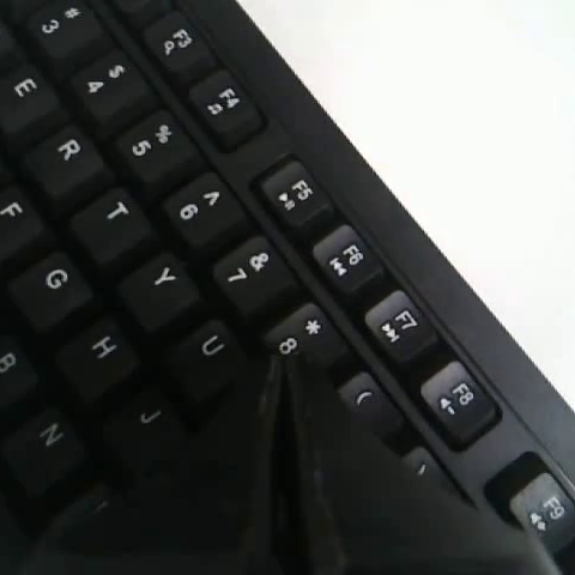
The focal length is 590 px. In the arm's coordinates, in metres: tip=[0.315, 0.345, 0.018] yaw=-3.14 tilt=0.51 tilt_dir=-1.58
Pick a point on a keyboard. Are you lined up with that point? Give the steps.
Keyboard: pixel (133, 212)
Where the gripper would land: (281, 425)
Offset right in the picture ≈ -0.035 m
Offset up in the picture ≈ 0.046 m
Picture right, in the arm's axes = (cos(yaw), sin(yaw)) = (cos(-3.14), sin(-3.14)) = (-1.000, -0.002)
Picture up, in the arm's axes = (-sin(yaw), cos(yaw)) = (0.002, -1.000)
Move = offset right × picture right + offset up × picture up = -0.035 × (-1.000, -0.002) + 0.046 × (0.002, -1.000) = (0.035, -0.046) m
Target = tip + move = (0.315, 0.345) + (0.035, -0.046) = (0.350, 0.299) m
Distance to move = √(0.035² + (-0.046)²) = 0.058 m
Lined up (within 0.02 m)? 0.058 ≥ 0.02, so no
